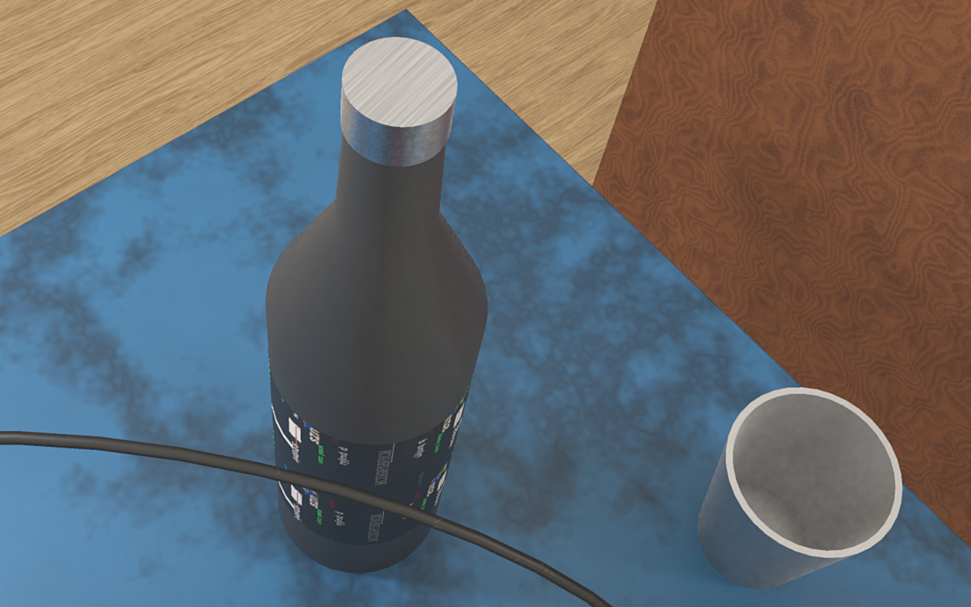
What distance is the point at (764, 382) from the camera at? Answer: roughly 63.0 centimetres
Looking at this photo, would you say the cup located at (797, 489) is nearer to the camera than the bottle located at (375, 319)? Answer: nope
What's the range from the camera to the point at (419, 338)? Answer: roughly 38.1 centimetres
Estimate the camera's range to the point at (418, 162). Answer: roughly 32.0 centimetres
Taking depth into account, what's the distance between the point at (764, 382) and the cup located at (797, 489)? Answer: roughly 6.9 centimetres
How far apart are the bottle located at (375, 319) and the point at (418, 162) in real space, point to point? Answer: roughly 6.9 centimetres
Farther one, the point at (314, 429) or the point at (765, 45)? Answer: the point at (765, 45)
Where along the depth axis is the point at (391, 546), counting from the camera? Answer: roughly 52.8 centimetres
